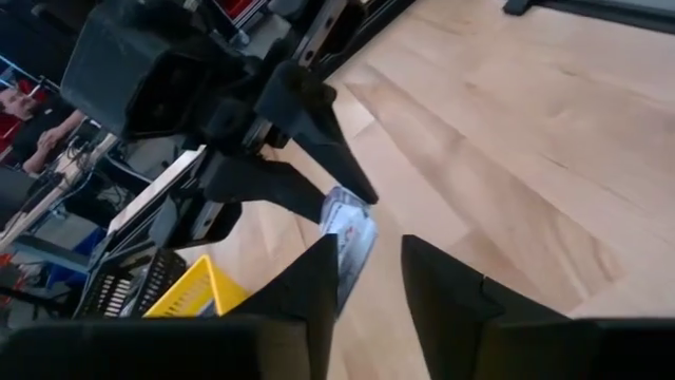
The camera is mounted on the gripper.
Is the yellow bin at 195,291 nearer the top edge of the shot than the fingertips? No.
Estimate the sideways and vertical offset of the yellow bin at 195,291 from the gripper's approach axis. Move the gripper 0.162 meters left and 0.162 meters down.
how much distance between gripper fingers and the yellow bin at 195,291 My estimate: 0.304 meters.
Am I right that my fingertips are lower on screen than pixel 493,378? No.
